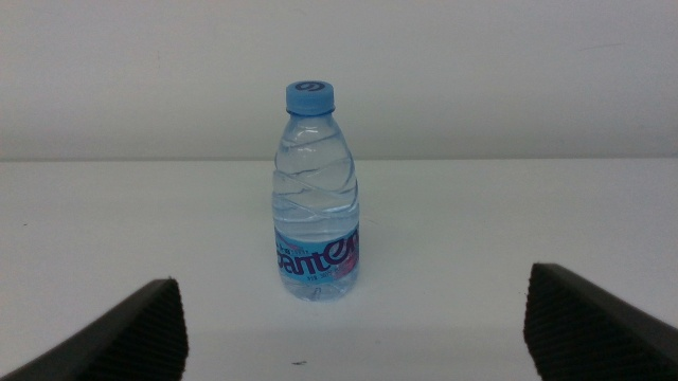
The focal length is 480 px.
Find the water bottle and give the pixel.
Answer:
(315, 196)

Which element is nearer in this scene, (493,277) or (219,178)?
(493,277)

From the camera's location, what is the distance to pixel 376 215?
47.5cm

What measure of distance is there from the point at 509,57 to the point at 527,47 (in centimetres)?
2.2

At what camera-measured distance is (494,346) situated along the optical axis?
33.2 centimetres

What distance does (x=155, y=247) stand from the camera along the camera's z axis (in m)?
0.437

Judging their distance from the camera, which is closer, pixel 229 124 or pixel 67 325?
pixel 67 325

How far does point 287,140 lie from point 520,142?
0.410m

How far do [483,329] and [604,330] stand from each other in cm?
27.5

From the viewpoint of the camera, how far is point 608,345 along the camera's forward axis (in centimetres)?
8.5

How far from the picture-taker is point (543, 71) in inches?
22.47

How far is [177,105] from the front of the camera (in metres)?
0.598

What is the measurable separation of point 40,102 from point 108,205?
20.7 centimetres

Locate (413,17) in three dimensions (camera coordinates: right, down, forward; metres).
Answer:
(0.092, -0.198, 0.542)

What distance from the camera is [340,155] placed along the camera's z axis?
31.4cm

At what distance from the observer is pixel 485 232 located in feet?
1.481

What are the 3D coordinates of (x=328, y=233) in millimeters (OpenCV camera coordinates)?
(-2, 28, 328)

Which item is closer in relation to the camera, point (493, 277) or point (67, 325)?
point (67, 325)
